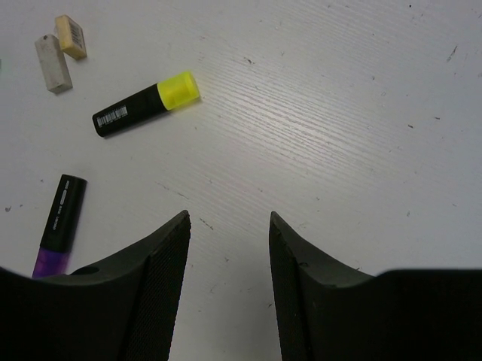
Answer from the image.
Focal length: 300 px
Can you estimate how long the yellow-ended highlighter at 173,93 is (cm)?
Approximately 10.5 centimetres.
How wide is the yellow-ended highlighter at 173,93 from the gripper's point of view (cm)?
Approximately 2.5 centimetres.
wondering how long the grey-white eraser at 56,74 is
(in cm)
Approximately 5.9 centimetres.
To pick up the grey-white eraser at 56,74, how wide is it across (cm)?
Approximately 2.3 centimetres.
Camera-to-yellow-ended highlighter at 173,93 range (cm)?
Approximately 26.1 centimetres.
